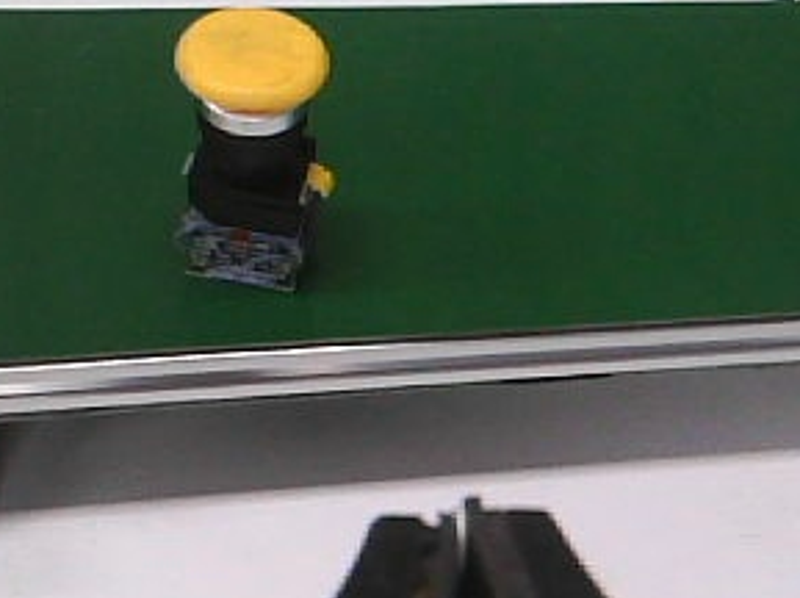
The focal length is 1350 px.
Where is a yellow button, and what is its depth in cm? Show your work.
Location: (253, 62)
Endpoints: (175, 62), (330, 62)
Size in the image = 330 - 175 = 155 px
Real size ≈ 3.8 cm
Distance = focal length · real size / size in the image = 1350 · 3.8 / 155 = 33.1 cm
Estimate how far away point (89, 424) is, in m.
0.428
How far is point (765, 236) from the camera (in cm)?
41.9
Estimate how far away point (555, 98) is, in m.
0.451
